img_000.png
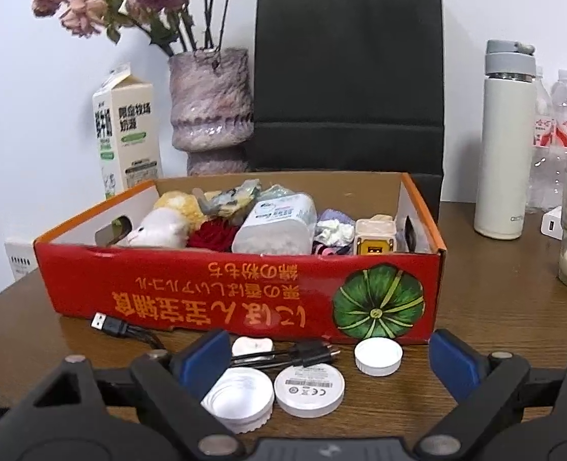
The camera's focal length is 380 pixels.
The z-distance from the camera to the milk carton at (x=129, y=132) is nineteen inches.
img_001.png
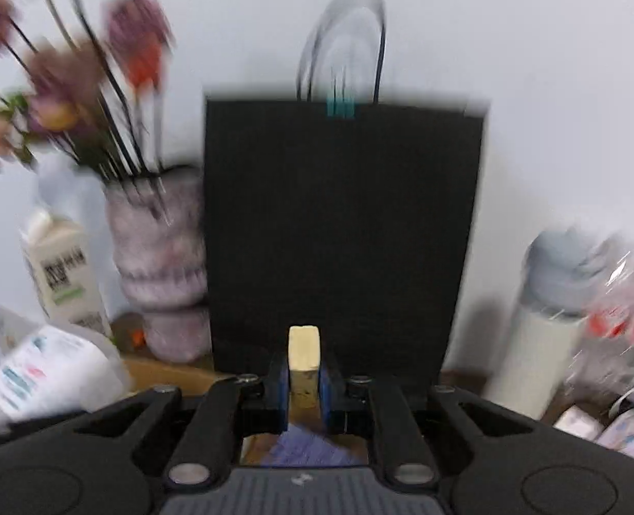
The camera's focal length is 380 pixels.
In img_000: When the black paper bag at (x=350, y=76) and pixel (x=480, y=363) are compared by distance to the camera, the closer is pixel (x=480, y=363).
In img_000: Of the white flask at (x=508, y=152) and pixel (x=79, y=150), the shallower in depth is the white flask at (x=508, y=152).
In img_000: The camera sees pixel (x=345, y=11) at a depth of sixteen inches.
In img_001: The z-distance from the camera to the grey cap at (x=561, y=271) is nine inches.
